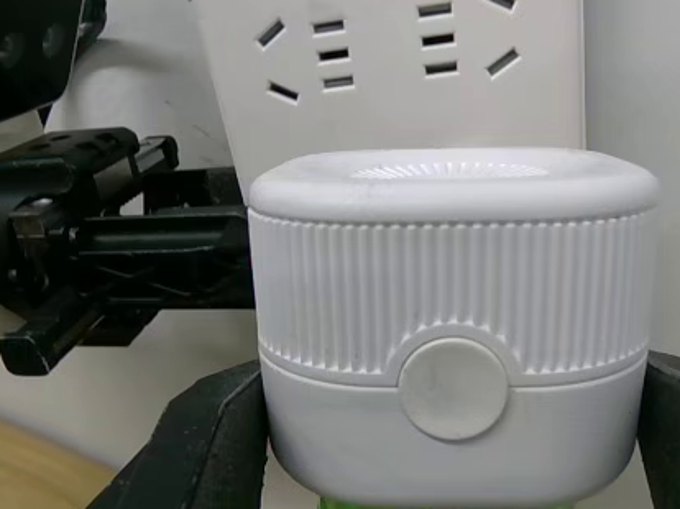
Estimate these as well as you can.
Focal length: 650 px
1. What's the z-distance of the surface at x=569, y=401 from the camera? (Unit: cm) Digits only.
8.0
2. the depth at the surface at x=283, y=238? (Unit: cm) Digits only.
8.4
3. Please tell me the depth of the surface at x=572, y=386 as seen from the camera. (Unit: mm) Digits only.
79
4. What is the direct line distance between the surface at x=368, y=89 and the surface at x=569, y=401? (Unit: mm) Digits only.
89
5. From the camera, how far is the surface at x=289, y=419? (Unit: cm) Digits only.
8.9
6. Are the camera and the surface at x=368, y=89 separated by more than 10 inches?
No
